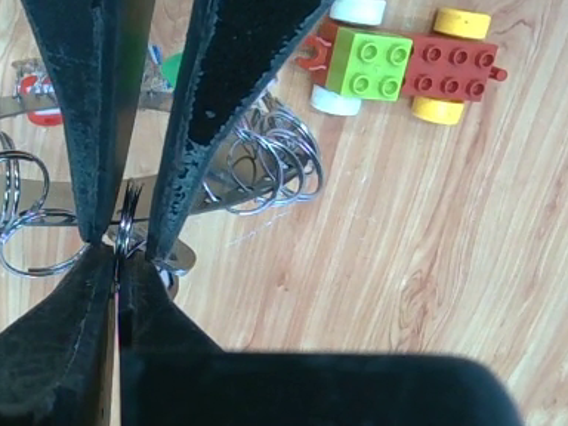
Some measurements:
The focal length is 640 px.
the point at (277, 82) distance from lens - 36.1 cm.
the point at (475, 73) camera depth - 37.1 cm.
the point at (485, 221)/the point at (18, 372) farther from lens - The point at (485, 221).
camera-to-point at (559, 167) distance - 46.3 cm.
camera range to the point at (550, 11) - 40.8 cm.
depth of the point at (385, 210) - 42.7 cm.
